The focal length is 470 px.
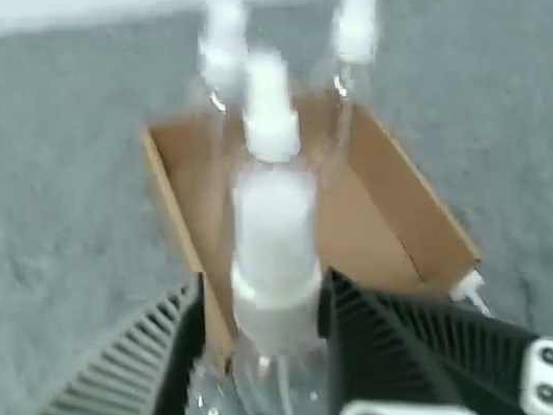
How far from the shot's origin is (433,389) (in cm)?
8.5

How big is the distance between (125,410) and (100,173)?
23.7 centimetres

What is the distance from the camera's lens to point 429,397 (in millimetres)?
82

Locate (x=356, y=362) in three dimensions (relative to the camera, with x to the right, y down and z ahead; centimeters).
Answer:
(1.6, 3.0, 9.2)

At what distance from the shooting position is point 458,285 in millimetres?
277

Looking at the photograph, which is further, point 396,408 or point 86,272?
point 86,272

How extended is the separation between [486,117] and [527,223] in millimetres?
86

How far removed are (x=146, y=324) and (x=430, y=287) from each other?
8.53 inches

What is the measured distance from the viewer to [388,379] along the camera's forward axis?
8.7cm

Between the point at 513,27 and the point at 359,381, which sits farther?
the point at 513,27

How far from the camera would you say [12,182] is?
0.939 ft

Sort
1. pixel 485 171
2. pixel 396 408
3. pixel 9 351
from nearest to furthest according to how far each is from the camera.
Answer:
pixel 396 408, pixel 9 351, pixel 485 171

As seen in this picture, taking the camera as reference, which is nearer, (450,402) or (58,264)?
(450,402)

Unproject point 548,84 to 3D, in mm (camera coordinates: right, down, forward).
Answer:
(206, -94, 369)

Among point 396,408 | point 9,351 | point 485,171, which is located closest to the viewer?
point 396,408

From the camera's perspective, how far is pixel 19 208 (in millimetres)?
274

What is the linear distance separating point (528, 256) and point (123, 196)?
248mm

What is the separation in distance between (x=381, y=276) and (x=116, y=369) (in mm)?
223

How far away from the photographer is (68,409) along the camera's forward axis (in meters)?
0.079

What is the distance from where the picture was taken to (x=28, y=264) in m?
0.257

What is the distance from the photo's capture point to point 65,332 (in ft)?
0.792

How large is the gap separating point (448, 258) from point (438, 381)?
200 millimetres

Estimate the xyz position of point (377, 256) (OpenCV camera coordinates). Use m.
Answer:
(0.063, 0.031, 0.298)
